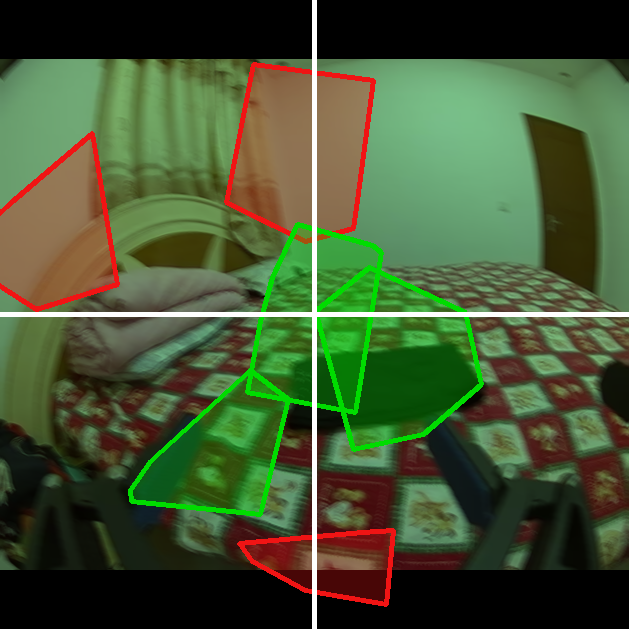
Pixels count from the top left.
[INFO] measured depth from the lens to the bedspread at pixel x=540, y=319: 55.5 cm
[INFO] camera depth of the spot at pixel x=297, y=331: 71.9 cm
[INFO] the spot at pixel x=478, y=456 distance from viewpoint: 7.0 cm
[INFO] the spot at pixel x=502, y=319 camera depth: 59.7 cm
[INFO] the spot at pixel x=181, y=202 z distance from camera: 107.2 cm
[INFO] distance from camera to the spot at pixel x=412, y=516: 20.6 cm
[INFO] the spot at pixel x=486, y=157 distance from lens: 180.1 cm
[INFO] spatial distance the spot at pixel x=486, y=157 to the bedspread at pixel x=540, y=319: 216.2 cm
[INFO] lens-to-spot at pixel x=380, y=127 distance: 201.1 cm
